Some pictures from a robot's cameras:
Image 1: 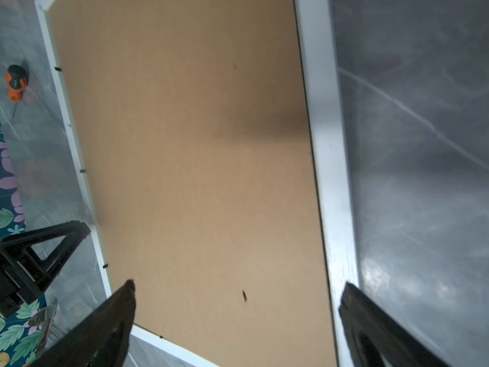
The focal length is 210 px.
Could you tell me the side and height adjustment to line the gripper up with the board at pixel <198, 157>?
Left by 3.2 centimeters, then up by 1.5 centimeters.
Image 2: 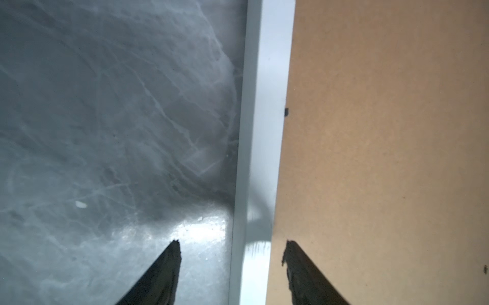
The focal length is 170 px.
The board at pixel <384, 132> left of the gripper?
No.
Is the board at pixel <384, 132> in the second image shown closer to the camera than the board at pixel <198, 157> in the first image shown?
Yes.
